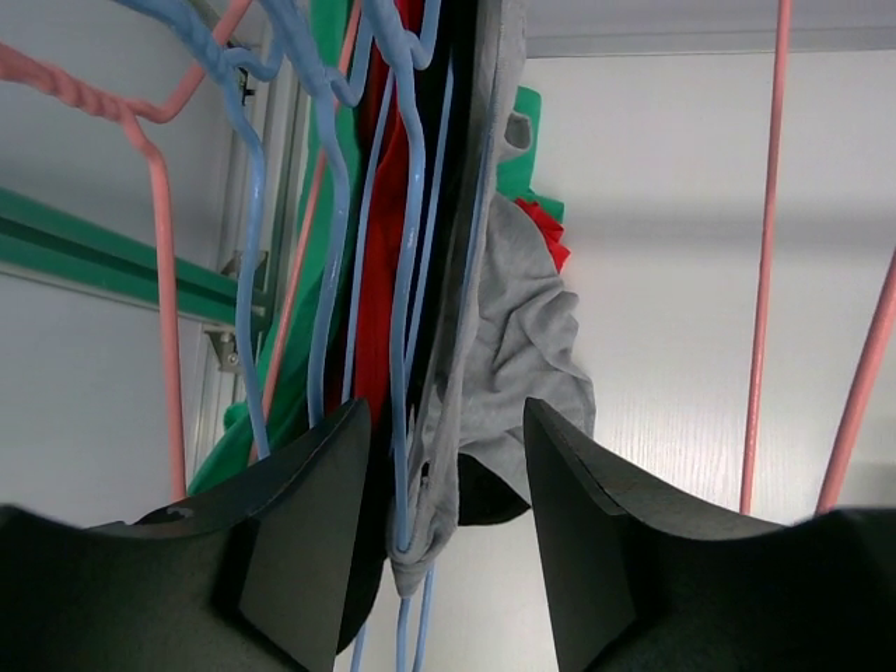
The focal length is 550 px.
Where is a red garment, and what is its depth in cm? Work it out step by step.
Position in the image: (552, 230)
Edges: (531, 202), (566, 259)
Apparent size = sqrt((566 - 531)^2 + (259 - 202)^2) = 67 px
True size: about 6.2 cm
Depth = focal length * true size / apparent size = 550 * 6.2 / 67 = 50.9 cm
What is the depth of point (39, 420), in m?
0.41
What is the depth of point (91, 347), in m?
0.45
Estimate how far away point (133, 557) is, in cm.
4.5
